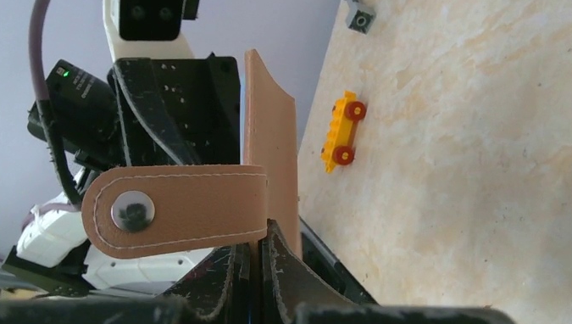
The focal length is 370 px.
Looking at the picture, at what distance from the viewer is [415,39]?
0.439m

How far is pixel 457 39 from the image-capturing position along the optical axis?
36.6 centimetres

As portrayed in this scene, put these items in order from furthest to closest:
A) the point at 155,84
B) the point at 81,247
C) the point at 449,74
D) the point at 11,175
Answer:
the point at 11,175 > the point at 81,247 > the point at 449,74 > the point at 155,84

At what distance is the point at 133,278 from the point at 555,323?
47.5 cm

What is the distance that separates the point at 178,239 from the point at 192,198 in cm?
1.1

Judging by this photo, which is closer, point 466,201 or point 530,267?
point 530,267

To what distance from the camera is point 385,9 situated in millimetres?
534

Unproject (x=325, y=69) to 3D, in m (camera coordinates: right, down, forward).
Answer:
(0.077, -0.181, 0.727)

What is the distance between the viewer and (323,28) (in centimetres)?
78.8

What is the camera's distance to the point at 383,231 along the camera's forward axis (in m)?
0.405

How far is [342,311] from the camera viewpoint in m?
0.033

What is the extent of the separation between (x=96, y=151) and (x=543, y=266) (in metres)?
0.329

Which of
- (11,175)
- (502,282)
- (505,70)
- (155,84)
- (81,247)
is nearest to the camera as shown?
(155,84)

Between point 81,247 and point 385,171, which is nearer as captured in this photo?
point 385,171

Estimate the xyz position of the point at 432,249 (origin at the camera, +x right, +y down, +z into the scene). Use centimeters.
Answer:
(12.9, 7.8, 32.7)

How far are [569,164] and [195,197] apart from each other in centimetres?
24.3

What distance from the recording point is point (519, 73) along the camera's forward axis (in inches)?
11.24

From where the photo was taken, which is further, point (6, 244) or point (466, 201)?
point (6, 244)

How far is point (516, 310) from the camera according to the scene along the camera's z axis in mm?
240

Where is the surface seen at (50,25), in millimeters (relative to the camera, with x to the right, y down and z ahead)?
(-442, -255, 667)

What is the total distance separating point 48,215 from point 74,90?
0.211 m

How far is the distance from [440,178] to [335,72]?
382mm

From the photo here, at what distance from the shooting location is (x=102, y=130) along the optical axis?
0.284 m
